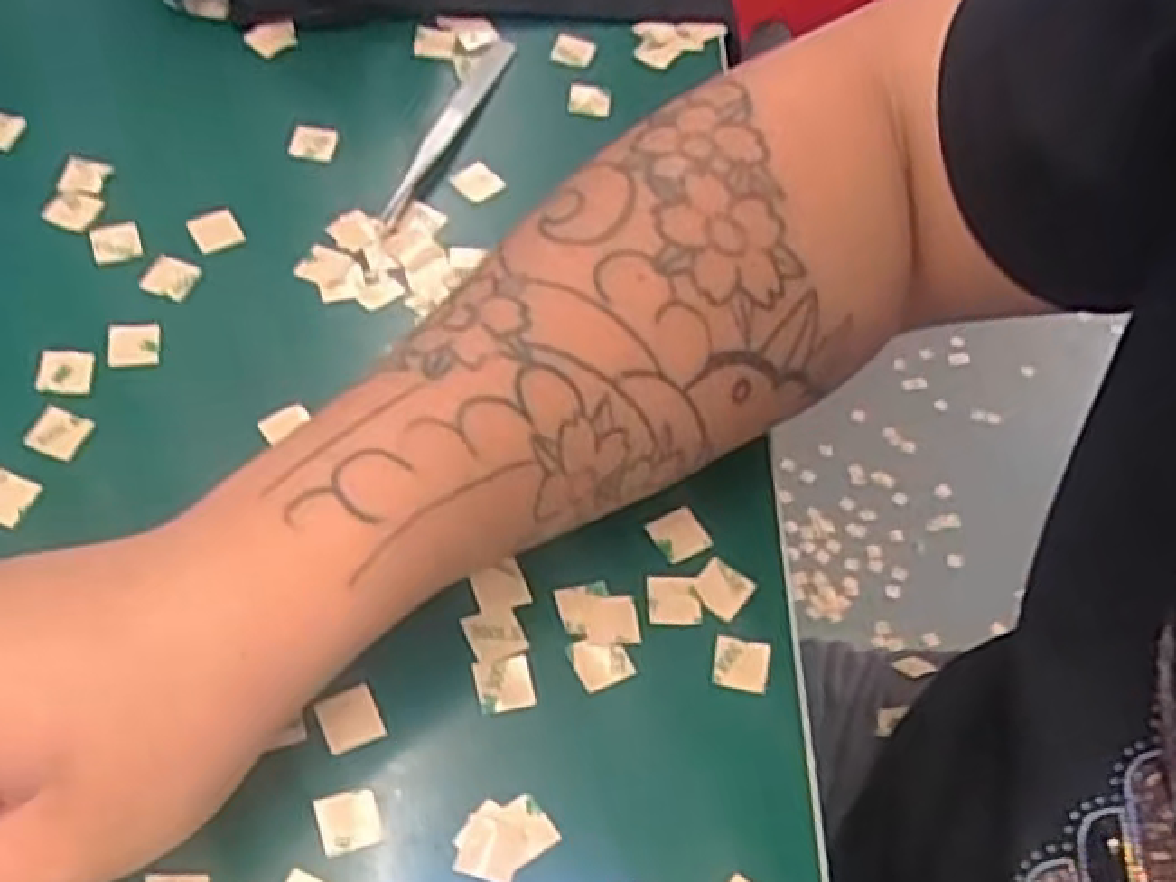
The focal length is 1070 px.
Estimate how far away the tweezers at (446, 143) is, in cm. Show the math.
Edge pixels: (507, 41), (381, 228)
Real span parallel to the image plane ≈ 8.3 cm
Span in pixels = sqrt((507 - 381)^2 + (228 - 41)^2) = 225 px
Depth = focal length * real span / span in pixels = 1070 * 8.3 / 225 = 39.5 cm
